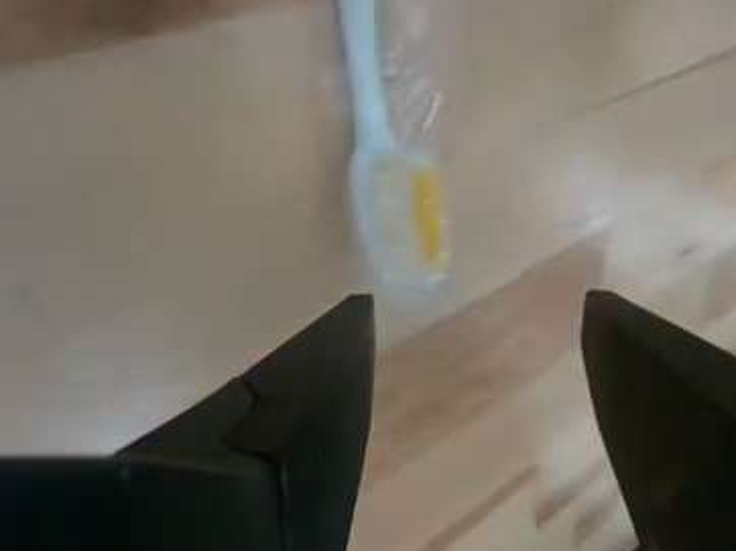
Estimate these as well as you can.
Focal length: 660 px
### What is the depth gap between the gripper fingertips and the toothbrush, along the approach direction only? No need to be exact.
For the fingertips to be even with the toothbrush, the arm must advance 4 cm.

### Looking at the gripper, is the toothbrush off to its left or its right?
The toothbrush is positioned to the gripper's left.

